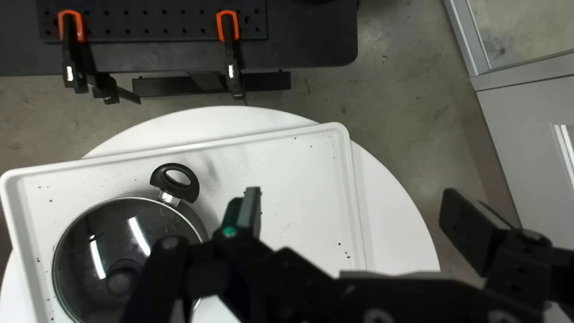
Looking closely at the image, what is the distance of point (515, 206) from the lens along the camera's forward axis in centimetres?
162.4

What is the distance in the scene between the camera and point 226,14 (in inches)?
18.38

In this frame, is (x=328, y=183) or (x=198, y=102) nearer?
(x=328, y=183)

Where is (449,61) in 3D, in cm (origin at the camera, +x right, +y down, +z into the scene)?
(75.8, -48.0, 155.5)

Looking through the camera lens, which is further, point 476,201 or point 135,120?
point 135,120

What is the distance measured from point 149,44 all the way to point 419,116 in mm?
1357

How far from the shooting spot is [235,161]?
664 millimetres

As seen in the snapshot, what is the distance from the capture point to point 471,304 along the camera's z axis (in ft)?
0.259

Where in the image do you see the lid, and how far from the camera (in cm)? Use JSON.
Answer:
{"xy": [112, 233], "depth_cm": 64.0}

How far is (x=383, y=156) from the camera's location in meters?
1.556

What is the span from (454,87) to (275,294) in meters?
1.722

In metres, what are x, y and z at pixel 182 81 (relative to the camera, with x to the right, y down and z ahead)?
(-0.436, -0.334, 1.356)

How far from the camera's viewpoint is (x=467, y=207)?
0.139m

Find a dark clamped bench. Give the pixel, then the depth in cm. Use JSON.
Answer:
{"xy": [179, 54], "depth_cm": 49.0}

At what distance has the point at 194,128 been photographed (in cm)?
65.2

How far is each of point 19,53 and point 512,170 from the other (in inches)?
70.80

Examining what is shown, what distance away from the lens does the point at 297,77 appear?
1488 mm

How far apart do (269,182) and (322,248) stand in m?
0.182
